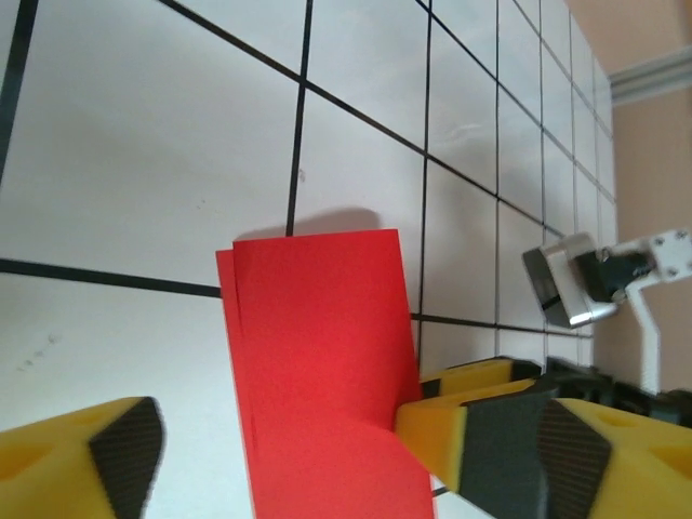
Q1. What's the camera-distance offset of the spot at [366, 81] beyond the spot at [626, 441] (mm)? Just the number.
A1. 158

Q2. If you measured from the camera, how much farther would the spot at [359, 253] be than the spot at [142, 234] (mm)? Just the number.
A2. 61

Q3. What distance separates the spot at [282, 78] from the camera (mm)? Just the number.
A3. 186

Q4. Give the depth of the spot at [386, 145] relative to the camera. Report lengths in mm. Just the number.
A4. 237

Q5. What depth does the camera see the spot at [111, 151] at (mm)? Just the number.
A5. 134

Q6. dist the spot at [282, 78] to the spot at [142, 234] (mm)? Just the number.
A6. 94

Q7. distance from the spot at [359, 253] to the spot at [626, 441] (mm)? Just the number.
A7. 140

